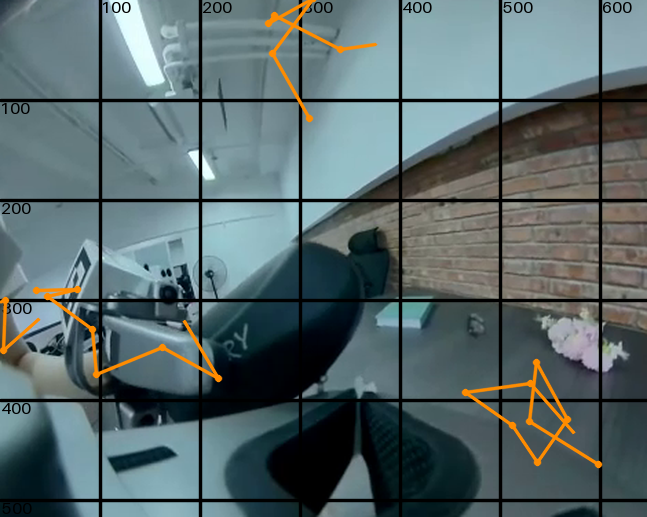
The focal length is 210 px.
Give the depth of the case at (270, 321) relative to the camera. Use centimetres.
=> 11
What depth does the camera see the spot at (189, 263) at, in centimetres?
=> 436
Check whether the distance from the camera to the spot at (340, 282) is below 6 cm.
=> no
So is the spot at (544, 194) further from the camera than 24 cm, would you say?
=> yes
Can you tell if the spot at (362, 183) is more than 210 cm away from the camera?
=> no
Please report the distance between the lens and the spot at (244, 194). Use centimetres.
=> 457
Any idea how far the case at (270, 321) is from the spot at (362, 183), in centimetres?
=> 133
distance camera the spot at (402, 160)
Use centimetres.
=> 90
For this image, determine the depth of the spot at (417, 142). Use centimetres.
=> 79
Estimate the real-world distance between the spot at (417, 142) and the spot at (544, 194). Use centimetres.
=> 54
